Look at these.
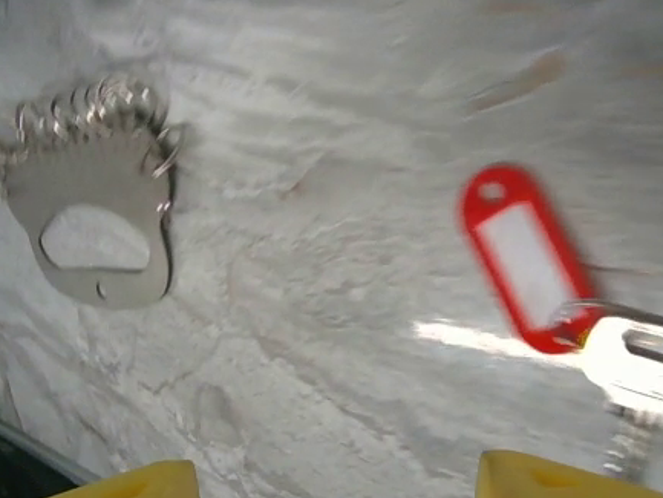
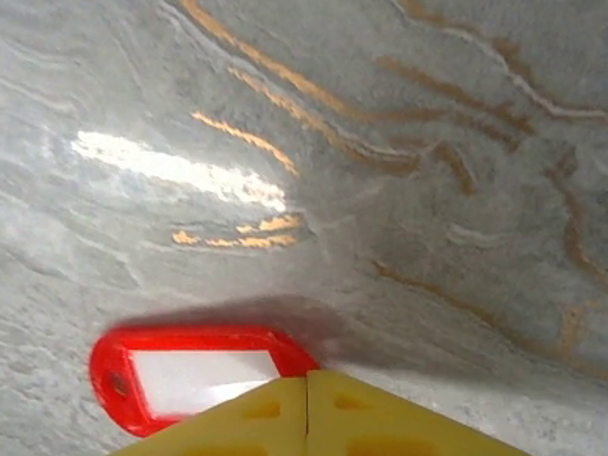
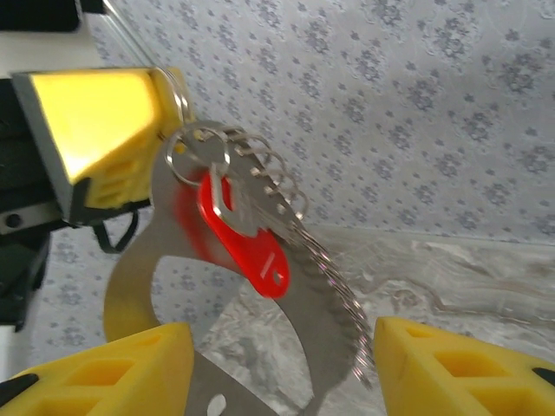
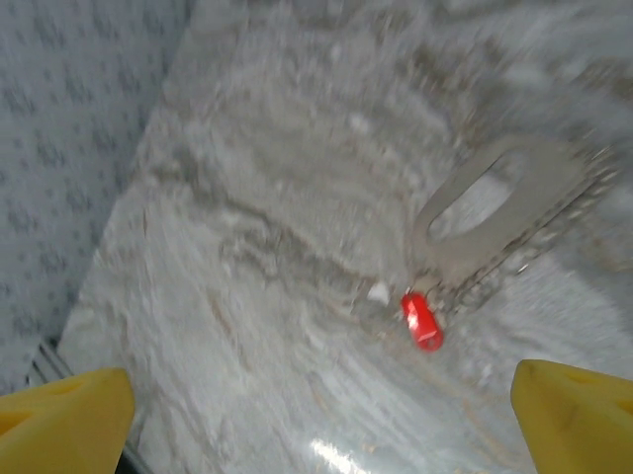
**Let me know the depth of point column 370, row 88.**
About 40.6cm.

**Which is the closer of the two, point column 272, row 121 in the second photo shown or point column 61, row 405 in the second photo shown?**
Point column 272, row 121 in the second photo shown.

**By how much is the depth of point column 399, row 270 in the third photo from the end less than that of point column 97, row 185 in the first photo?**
16.6cm.

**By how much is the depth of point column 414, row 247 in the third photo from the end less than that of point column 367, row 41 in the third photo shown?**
36.9cm.

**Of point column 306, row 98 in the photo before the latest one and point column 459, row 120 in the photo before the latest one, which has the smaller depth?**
Point column 459, row 120 in the photo before the latest one.

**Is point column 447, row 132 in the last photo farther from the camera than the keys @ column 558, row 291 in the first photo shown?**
Yes.

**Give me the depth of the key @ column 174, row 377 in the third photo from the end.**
About 11.4cm.

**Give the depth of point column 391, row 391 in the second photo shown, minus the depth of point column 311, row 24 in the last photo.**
-38.1cm.

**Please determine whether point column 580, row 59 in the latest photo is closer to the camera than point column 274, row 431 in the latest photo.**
Yes.

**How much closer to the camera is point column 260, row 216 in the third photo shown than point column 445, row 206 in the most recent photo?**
22.4cm.

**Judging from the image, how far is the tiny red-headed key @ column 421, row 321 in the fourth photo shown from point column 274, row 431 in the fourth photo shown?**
About 18.1cm.

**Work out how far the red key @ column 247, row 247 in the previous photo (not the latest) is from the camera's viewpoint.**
About 9.9cm.

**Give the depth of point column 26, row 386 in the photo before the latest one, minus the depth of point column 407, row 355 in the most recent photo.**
-25.1cm.

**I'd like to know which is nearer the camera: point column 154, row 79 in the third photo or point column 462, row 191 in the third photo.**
Point column 154, row 79 in the third photo.

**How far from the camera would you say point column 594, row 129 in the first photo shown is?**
About 13.2cm.

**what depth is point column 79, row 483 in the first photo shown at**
About 36.3cm.

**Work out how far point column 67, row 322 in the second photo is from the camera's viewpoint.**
About 11.8cm.

